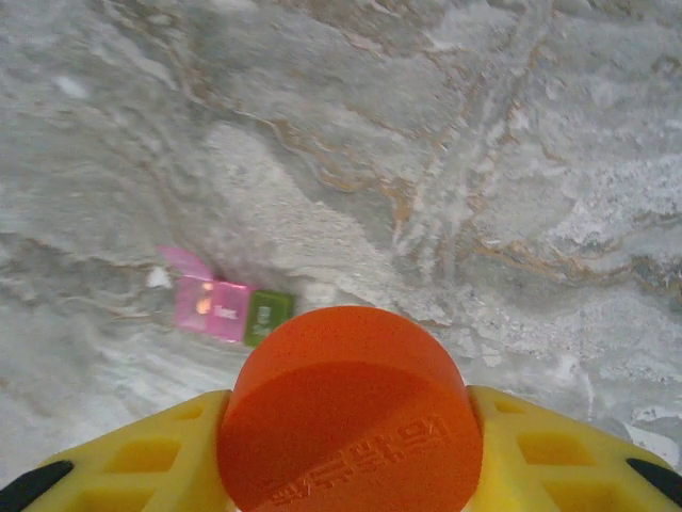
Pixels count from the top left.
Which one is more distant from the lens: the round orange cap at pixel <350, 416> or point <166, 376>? Point <166, 376>
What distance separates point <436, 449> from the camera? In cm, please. 6.6 centimeters
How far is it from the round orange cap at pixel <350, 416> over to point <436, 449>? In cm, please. 1.5 centimeters
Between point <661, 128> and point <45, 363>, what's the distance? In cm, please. 49.7 centimeters
